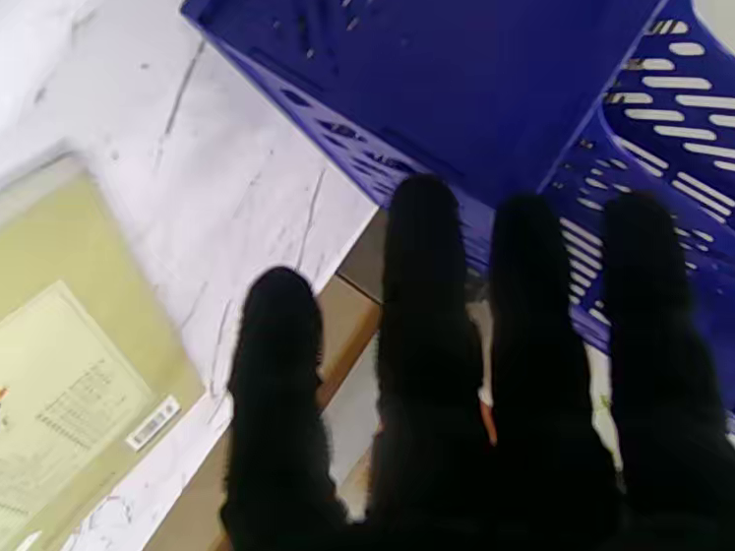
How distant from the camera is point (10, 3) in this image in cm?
15.1

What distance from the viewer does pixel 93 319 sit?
0.25m

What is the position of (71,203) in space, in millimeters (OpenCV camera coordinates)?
(-105, -26, 210)

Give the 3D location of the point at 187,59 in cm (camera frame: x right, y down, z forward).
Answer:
(-6.7, -8.2, 21.2)

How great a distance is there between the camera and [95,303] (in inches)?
9.75

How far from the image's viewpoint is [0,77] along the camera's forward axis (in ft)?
0.53

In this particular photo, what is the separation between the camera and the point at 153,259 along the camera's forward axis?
264 millimetres

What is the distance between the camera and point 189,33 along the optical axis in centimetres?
20.4

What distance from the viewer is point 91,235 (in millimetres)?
225

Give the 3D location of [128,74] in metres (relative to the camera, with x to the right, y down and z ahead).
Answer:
(-0.081, -0.069, 0.196)

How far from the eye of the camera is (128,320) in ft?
0.89

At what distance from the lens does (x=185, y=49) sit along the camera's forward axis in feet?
0.68

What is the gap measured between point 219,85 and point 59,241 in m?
0.09
